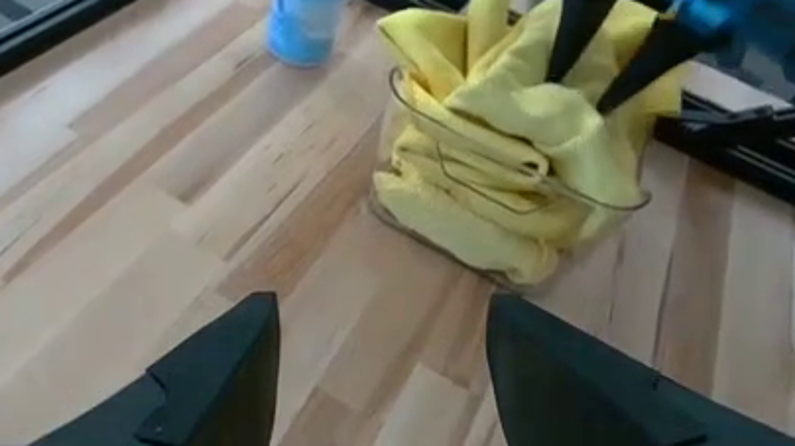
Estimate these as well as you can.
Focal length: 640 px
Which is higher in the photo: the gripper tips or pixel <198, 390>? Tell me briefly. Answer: In the photo, the gripper tips appear higher than pixel <198, 390>.
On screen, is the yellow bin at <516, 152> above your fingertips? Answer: Yes.
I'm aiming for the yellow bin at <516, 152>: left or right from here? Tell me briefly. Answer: right
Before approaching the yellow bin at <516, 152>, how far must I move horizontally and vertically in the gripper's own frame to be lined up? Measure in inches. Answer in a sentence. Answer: Go 3.7 inches right and 1.4 inches down.
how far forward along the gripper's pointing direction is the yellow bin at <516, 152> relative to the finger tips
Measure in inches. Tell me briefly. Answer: Still 10.4 inches.
